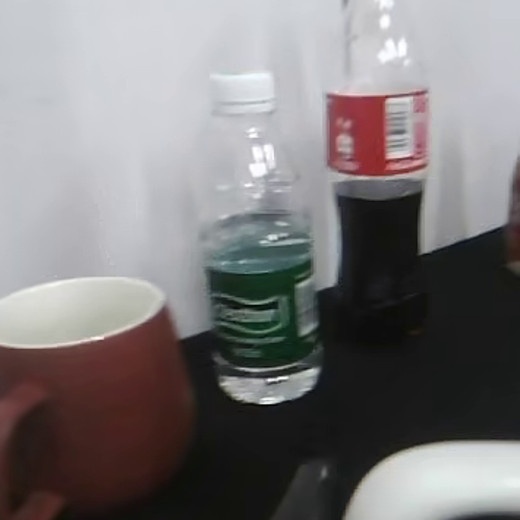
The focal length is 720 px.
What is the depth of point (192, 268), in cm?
25.8
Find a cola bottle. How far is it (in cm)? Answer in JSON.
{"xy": [378, 113], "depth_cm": 21.5}
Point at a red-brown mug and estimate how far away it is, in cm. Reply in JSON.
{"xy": [82, 428], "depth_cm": 16.1}
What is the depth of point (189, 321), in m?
0.261
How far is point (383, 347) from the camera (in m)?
0.240
